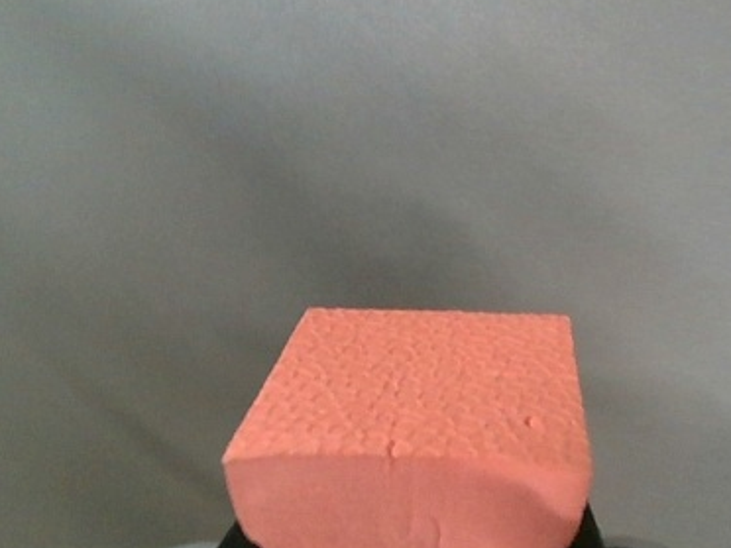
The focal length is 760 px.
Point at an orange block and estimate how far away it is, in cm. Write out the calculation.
Position in the image: (411, 454)
Edges: (232, 499), (586, 499)
Span in the image = 586 - 232 = 354 px
Actual span ≈ 5.7 cm
Distance = focal length · actual span / span in the image = 760 · 5.7 / 354 = 12.2 cm
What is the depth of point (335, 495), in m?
0.120
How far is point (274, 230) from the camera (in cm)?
27.8
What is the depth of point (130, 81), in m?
0.292
